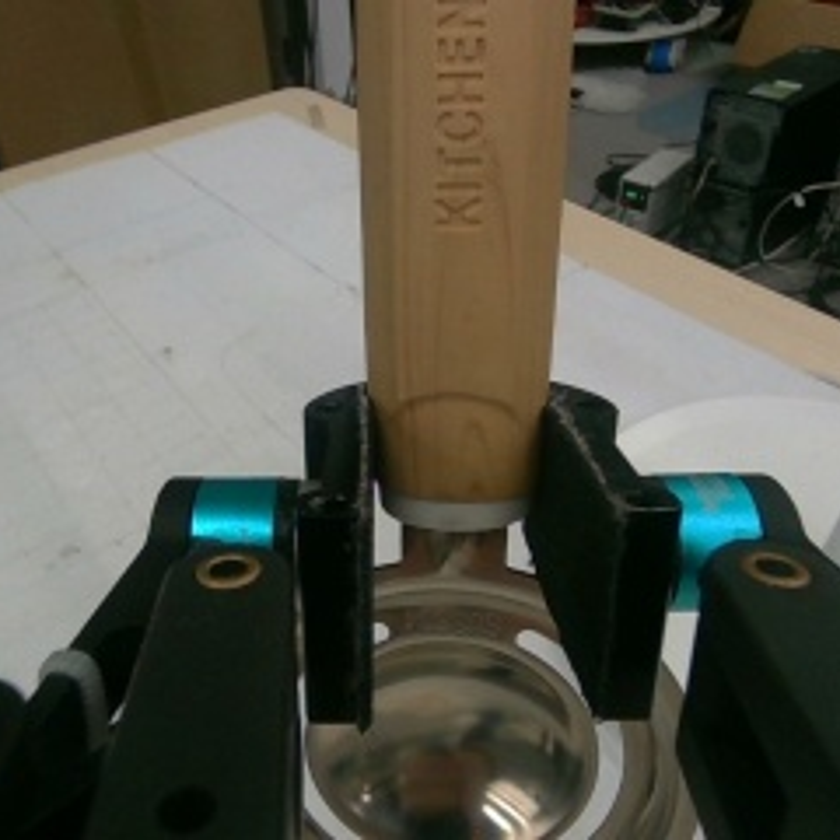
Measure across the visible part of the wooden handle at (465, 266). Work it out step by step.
True size: about 2.4 cm
Endpoints: (365, 266), (554, 266)
Size in the image = 554 - 365 = 189 px
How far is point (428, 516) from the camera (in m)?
0.103
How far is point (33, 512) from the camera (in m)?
0.348
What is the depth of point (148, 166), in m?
0.662
